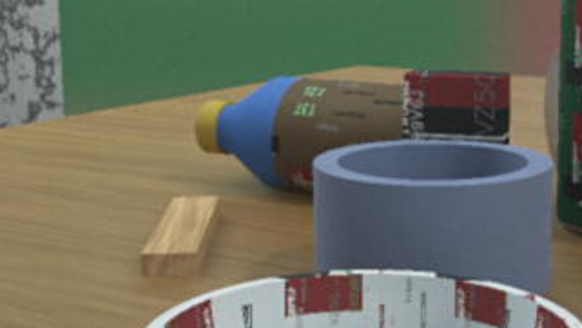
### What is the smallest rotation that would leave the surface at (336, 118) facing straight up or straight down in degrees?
60 deg

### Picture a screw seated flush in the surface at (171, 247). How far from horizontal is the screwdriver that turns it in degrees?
88 deg

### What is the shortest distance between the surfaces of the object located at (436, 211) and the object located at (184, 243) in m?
0.049 m

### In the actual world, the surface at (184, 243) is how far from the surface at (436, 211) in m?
0.125 m

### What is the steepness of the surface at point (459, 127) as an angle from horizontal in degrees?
90 deg

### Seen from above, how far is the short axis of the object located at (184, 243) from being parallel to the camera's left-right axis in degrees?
2 deg

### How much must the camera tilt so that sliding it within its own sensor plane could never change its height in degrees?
79 deg

